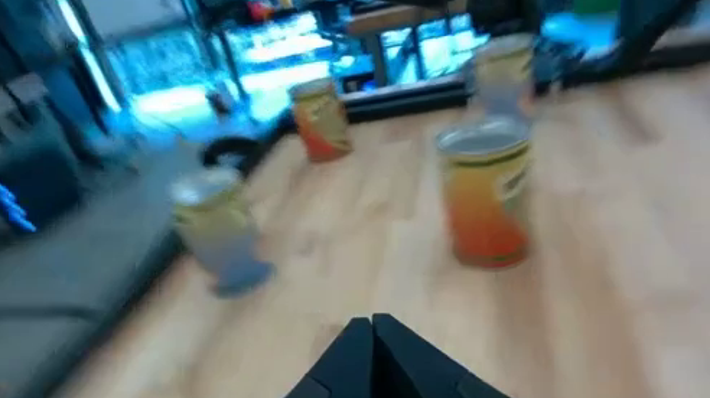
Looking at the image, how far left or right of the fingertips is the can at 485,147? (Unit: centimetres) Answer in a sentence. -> Taken left-right from the claw, the can at 485,147 is located 9.8 cm to the right.
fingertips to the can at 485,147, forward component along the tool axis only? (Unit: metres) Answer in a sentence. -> Ignoring sideways offset, the can at 485,147 is ahead of the fingertips along the approach axis by 0.228 m.
